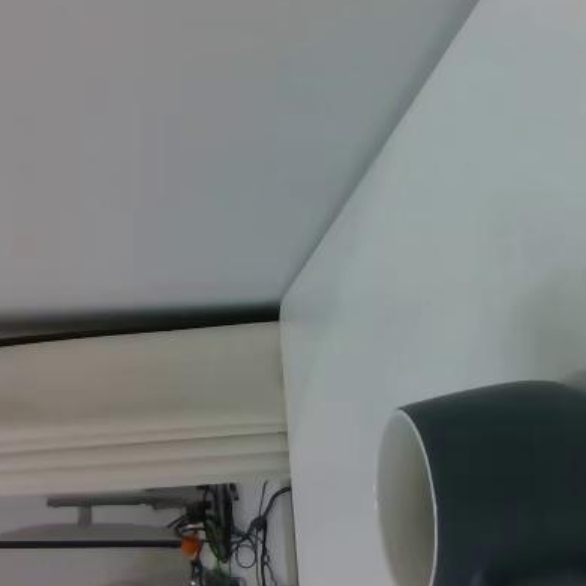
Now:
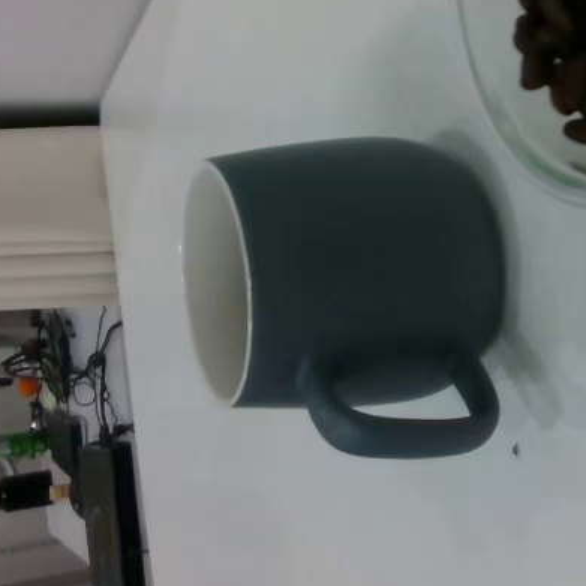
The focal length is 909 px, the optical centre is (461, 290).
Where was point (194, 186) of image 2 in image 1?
[388, 428]
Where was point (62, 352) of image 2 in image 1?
[225, 515]
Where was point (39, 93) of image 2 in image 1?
[231, 297]
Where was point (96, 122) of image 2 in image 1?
[276, 318]
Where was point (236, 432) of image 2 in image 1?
out of view
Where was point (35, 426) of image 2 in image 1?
[194, 584]
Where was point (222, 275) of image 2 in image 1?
[406, 492]
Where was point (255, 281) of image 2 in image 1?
[440, 510]
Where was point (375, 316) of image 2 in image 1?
[532, 537]
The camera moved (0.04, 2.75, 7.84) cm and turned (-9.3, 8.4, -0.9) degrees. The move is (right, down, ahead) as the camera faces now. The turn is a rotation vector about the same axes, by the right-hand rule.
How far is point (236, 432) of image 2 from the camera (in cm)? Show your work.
Same point in image 1: out of view, so can't triangulate
Depth by eye: about 58.4 cm
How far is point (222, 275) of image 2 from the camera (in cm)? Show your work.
Same point in image 1: (406, 492)
Lens distortion: small
Without the rotation = (406, 492) rotated by (9.3, -8.4, 0.9) degrees = (271, 342)
Shift in y = 342 - 275 = 67 px
Pixels from centre = 342 - 290 = 52 px
Depth = (focal length * move down - pixels from centre * move ahead) / shift = (909 * 2.75 - 52 * 7.84) / 67 = (2499.75 - 407.68) / 67 = 2092.07 / 67 = 31.2 cm
